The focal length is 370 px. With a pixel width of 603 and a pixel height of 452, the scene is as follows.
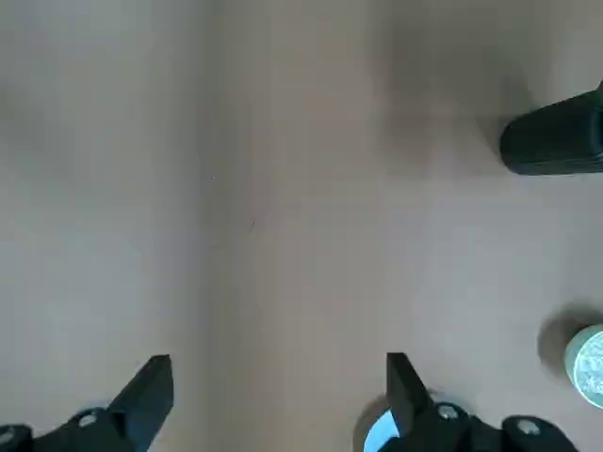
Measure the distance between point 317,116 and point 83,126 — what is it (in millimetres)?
375

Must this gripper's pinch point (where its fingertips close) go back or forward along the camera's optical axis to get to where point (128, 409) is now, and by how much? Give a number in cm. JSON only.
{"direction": "back", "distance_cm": 5.0}

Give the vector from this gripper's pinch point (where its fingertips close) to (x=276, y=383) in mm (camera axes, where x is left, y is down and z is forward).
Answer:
(36, 212, 466)

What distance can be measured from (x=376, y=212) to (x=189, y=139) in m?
0.32

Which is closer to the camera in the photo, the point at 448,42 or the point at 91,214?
the point at 448,42

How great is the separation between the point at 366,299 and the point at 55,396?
0.56 metres

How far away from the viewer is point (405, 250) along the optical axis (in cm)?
59.3

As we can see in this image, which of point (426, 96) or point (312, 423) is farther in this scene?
point (312, 423)

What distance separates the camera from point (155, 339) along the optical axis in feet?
2.02

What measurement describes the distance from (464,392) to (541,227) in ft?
1.00

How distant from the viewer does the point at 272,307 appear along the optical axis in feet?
1.99

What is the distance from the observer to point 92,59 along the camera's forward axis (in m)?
0.57

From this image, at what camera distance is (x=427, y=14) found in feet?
1.82

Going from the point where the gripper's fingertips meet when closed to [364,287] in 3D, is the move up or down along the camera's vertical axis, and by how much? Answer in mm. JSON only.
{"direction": "down", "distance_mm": 44}

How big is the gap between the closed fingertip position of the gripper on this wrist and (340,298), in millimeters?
458

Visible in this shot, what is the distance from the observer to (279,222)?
0.59 metres

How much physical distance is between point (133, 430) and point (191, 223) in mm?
509

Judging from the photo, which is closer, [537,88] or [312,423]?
[537,88]

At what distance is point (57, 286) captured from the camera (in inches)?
23.98

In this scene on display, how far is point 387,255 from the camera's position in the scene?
0.59 meters

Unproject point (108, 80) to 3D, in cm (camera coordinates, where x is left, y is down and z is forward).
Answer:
(30.7, -23.3, 57.3)

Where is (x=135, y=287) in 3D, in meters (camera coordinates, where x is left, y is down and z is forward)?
(0.280, 0.100, 0.608)

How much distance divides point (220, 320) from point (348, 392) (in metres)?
0.25

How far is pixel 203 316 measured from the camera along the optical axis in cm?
61.1

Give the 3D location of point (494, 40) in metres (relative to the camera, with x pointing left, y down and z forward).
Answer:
(-0.294, -0.289, 0.556)
